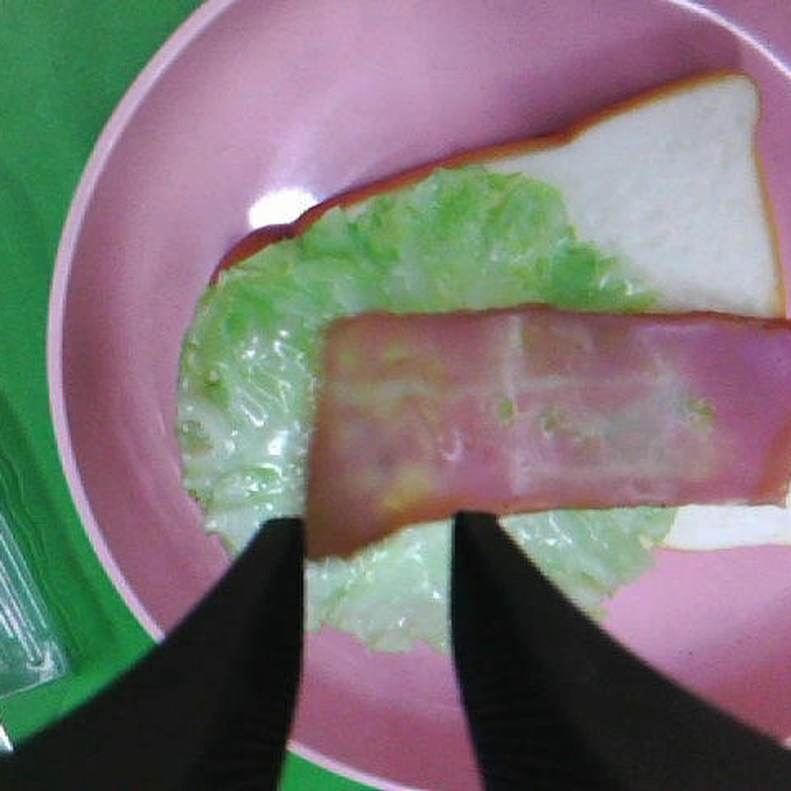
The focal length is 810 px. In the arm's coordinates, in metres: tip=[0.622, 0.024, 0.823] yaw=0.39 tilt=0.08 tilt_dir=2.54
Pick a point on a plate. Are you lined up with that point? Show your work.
Plate: pixel (271, 107)
Spot straight below the gripper: (378, 449)
Offset right in the picture: about -0.027 m
Offset up in the picture: about 0.066 m
Picture right, in the arm's axes = (cos(yaw), sin(yaw)) = (cos(0.39), sin(0.39)) = (0.925, 0.380)
Picture up, in the arm's axes = (-sin(yaw), cos(yaw)) = (-0.380, 0.925)
Move = offset right * picture right + offset up * picture up = -0.027 * (0.925, 0.380) + 0.066 * (-0.380, 0.925) = (-0.050, 0.051) m
Target = tip + move = (0.622, 0.024) + (-0.050, 0.051) = (0.572, 0.075) m
Length of the move = sqrt((-0.050)^2 + 0.051^2) = 0.071 m
Lined up (within 0.02 m)? 0.071 >= 0.02, so no
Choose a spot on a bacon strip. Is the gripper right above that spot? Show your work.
Bacon strip: pixel (513, 411)
Spot straight below the gripper: (378, 449)
Offset right in the picture: about 0.027 m
Offset up in the picture: about 0.007 m
Picture right, in the arm's axes = (cos(yaw), sin(yaw)) = (cos(0.39), sin(0.39)) = (0.925, 0.380)
Picture up, in the arm's axes = (-sin(yaw), cos(yaw)) = (-0.380, 0.925)
Move = offset right * picture right + offset up * picture up = 0.027 * (0.925, 0.380) + 0.007 * (-0.380, 0.925) = (0.022, 0.017) m
Target = tip + move = (0.622, 0.024) + (0.022, 0.017) = (0.644, 0.041) m
Length of the move = sqrt(0.022^2 + 0.017^2) = 0.028 m
Lined up (within 0.02 m)? 0.028 >= 0.02, so no
